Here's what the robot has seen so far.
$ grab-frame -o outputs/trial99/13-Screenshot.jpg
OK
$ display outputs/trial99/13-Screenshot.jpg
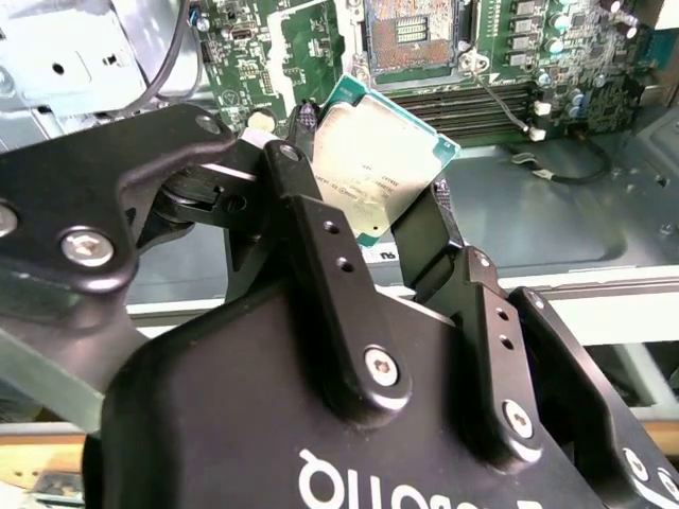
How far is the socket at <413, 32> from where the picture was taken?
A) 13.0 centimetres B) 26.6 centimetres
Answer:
B)
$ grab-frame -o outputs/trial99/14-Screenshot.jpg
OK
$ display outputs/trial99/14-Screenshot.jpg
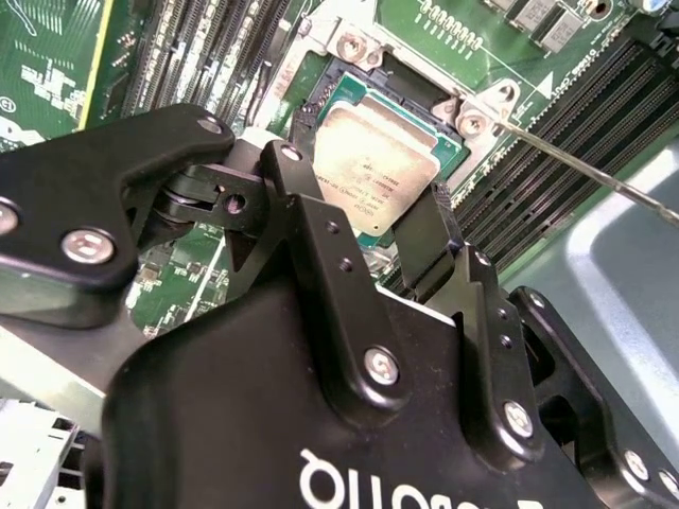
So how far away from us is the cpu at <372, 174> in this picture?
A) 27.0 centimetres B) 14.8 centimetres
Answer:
B)
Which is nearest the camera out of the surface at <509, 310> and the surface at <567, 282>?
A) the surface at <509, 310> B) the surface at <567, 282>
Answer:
A)
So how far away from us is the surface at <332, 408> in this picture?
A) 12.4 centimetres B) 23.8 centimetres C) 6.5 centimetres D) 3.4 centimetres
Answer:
C)
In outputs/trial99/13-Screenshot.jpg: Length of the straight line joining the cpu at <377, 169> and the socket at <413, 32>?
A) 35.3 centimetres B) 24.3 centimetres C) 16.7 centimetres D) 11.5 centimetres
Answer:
C)
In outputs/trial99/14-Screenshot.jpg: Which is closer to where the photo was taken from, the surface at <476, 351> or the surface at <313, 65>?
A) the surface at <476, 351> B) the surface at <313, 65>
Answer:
A)
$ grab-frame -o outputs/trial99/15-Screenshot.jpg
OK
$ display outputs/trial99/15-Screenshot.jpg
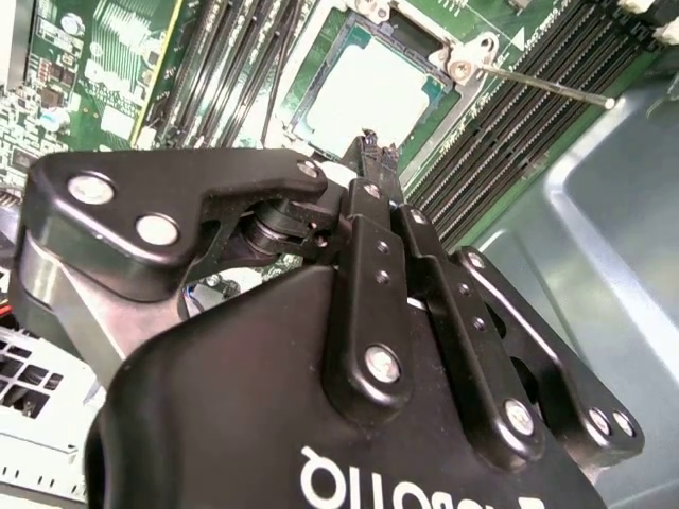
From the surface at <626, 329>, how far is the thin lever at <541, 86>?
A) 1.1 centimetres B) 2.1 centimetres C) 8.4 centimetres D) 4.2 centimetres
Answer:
C)
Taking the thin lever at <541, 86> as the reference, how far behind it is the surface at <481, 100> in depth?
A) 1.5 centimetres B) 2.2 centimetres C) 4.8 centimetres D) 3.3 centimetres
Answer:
C)
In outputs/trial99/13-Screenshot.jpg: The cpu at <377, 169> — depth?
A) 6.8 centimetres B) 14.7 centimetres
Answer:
B)
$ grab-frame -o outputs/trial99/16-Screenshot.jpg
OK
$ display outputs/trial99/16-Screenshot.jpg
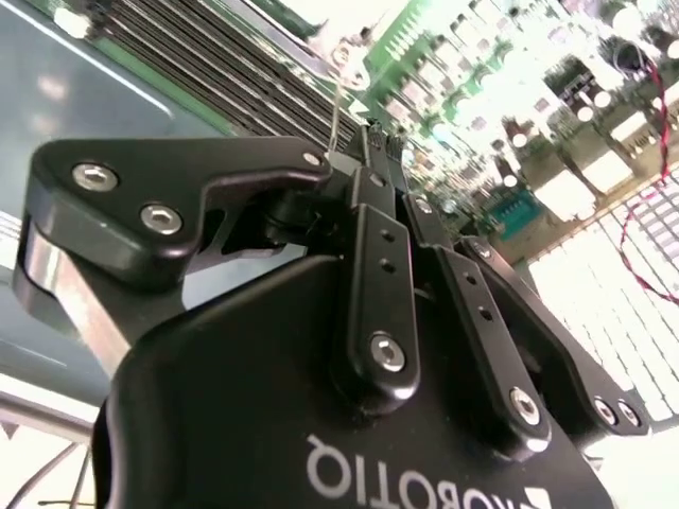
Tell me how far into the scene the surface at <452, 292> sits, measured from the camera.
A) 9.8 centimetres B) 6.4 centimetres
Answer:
A)
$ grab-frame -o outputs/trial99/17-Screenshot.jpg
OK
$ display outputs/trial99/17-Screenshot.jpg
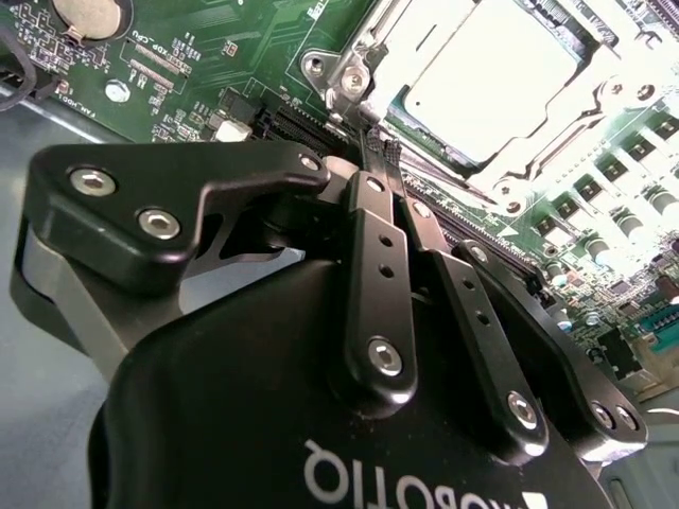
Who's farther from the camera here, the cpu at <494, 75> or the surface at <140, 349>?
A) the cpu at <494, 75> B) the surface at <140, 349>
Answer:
A)
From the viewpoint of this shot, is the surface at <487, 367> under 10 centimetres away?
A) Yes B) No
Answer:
A)
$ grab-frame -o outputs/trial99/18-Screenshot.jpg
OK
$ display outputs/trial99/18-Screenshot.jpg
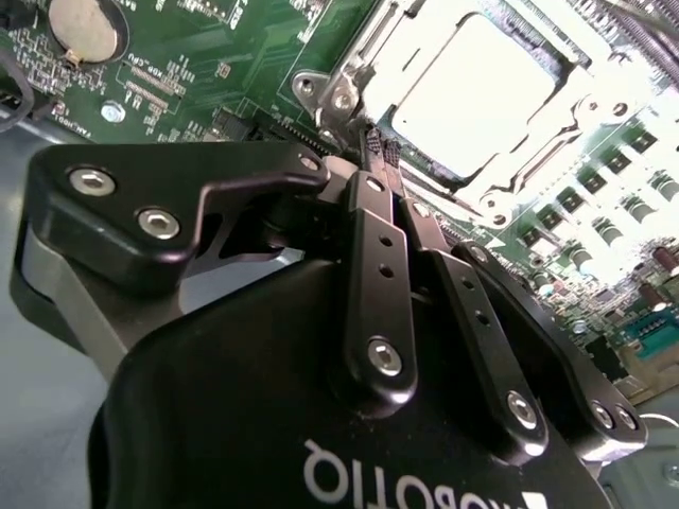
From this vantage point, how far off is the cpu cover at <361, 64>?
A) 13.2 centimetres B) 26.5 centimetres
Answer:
A)
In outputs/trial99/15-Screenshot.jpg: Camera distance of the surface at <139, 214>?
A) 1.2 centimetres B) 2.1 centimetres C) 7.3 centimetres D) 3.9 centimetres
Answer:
C)
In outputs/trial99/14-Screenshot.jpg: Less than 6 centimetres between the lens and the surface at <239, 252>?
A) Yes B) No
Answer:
B)
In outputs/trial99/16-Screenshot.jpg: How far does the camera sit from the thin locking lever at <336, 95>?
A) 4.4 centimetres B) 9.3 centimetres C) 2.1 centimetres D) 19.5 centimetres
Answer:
D)
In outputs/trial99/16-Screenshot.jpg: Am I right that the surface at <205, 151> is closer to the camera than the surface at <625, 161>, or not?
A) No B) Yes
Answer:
B)
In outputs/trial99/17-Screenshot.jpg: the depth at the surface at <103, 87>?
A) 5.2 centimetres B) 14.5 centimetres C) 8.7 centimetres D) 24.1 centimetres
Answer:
B)
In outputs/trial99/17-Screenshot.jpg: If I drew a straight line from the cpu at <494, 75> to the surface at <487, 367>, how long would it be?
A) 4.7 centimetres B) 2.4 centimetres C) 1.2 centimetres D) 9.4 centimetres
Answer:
D)
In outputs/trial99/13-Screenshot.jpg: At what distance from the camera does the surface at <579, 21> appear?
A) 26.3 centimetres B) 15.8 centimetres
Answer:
A)
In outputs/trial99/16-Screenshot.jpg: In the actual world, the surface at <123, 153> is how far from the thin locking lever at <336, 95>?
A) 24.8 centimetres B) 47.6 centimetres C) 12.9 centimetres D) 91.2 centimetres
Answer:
C)
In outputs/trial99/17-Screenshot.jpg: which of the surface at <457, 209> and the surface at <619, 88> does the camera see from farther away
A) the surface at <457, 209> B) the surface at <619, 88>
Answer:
A)
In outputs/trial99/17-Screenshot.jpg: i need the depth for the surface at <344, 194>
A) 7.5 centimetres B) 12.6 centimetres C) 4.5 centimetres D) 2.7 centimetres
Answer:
B)
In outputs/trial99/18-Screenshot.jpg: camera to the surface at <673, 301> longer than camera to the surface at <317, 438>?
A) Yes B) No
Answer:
A)
